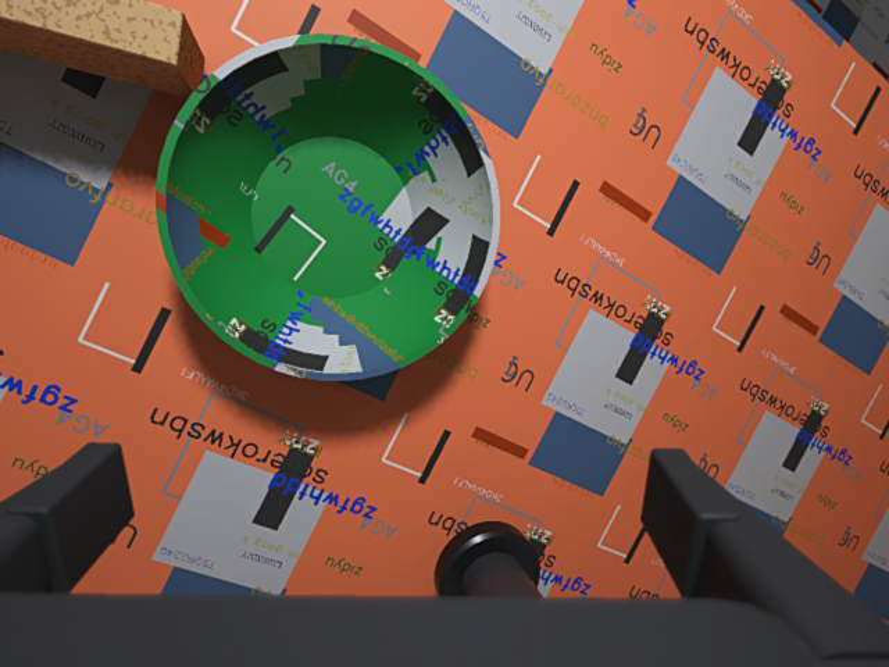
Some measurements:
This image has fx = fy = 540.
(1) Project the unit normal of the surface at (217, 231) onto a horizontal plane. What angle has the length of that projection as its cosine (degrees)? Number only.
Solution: 40
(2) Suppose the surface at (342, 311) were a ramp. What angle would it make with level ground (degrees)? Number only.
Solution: 47
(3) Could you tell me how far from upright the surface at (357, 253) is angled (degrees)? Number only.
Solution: 90
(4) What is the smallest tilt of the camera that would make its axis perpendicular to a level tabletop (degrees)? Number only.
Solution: 19
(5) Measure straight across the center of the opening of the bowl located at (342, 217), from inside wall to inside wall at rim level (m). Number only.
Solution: 0.193
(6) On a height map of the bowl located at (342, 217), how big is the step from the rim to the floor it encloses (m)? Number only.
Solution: 0.057
